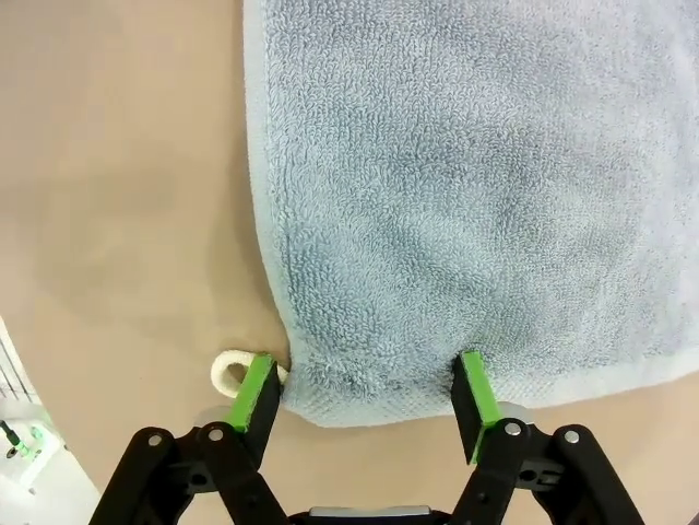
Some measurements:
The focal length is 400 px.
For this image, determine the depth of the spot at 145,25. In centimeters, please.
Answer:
9.9 centimeters
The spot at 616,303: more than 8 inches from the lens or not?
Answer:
Nope
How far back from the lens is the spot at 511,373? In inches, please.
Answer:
6.0 inches
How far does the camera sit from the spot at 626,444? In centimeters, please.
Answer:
18.2 centimeters
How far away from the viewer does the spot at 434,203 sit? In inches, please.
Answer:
4.9 inches
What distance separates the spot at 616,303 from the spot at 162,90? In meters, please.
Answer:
0.189 meters
